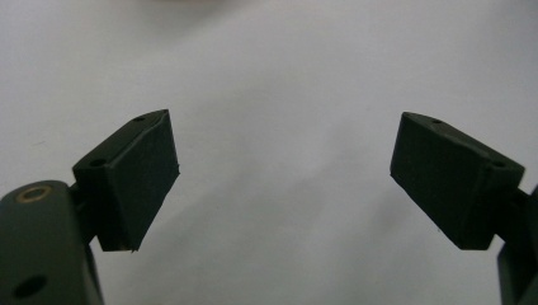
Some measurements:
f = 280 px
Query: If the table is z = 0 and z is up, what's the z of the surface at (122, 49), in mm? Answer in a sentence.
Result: The surface at (122, 49) is 0 mm above the table.
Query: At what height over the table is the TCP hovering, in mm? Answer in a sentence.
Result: The fingertips are 28 mm off the table.
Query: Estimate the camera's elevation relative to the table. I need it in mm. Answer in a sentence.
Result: The lens's height over the table is 121 mm.
